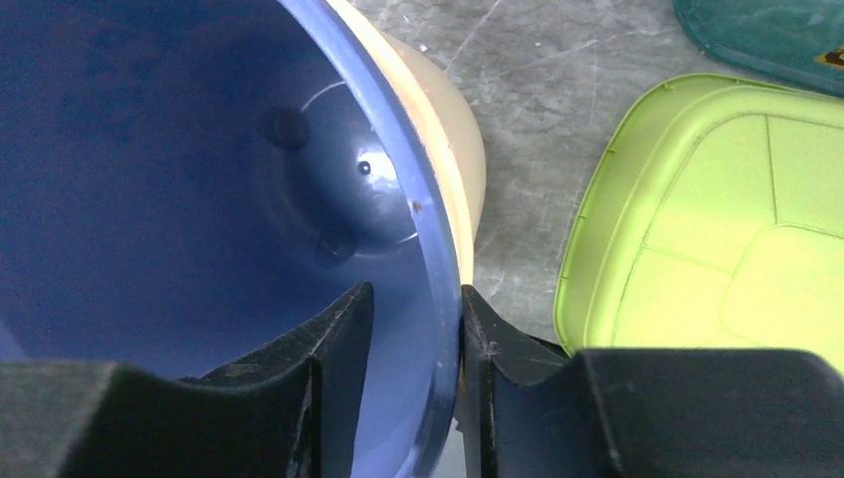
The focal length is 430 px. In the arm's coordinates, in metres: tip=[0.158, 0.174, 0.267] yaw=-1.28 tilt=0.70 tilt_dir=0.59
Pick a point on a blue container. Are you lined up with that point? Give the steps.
Blue container: pixel (215, 168)
Spot straight below the gripper: (492, 200)
Offset right in the picture ≈ -0.137 m
Offset up in the picture ≈ 0.036 m
Picture right, in the arm's axes = (cos(yaw), sin(yaw)) = (cos(-1.28), sin(-1.28)) = (0.287, -0.958)
Picture up, in the arm's axes = (-sin(yaw), cos(yaw)) = (0.958, 0.287)
Move = offset right × picture right + offset up × picture up = -0.137 × (0.287, -0.958) + 0.036 × (0.958, 0.287) = (-0.005, 0.142) m
Target = tip + move = (0.158, 0.174) + (-0.005, 0.142) = (0.153, 0.316) m
Distance to move = √((-0.005)² + 0.142²) = 0.142 m
Lined up (within 0.02 m)? 0.142 ≥ 0.02, so no
